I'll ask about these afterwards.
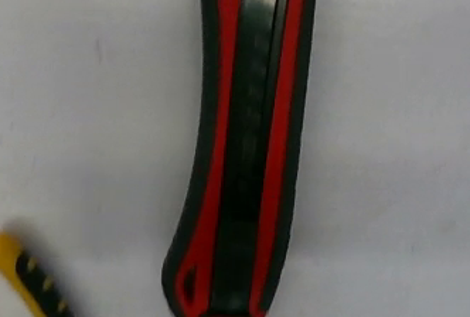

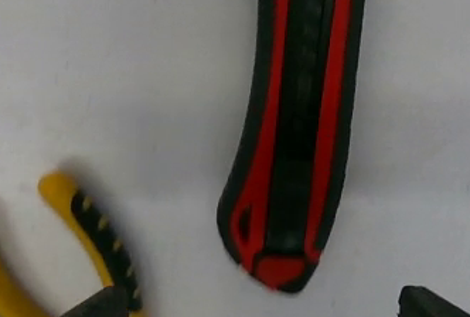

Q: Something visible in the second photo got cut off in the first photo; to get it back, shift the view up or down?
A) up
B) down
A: B
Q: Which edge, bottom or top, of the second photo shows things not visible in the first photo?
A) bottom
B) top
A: A
